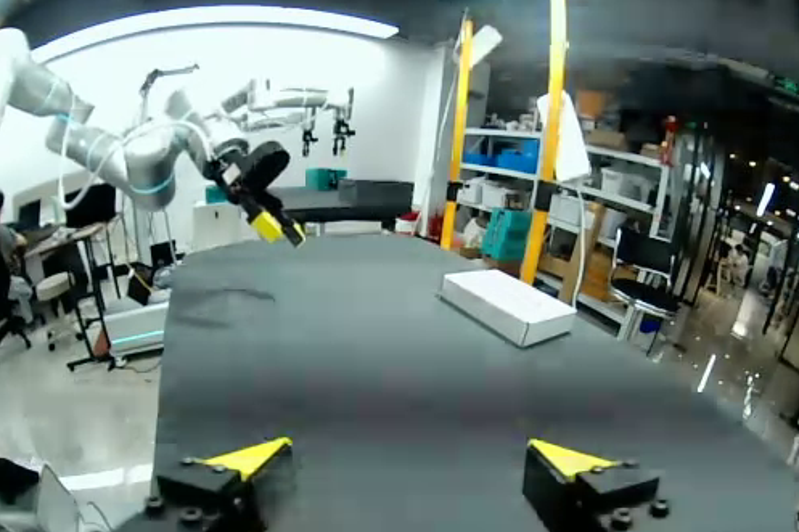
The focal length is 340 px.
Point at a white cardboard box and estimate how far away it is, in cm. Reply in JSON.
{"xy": [523, 314], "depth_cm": 48.6}
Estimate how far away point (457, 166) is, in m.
1.180
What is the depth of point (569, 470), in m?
0.078
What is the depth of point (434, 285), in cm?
68.0
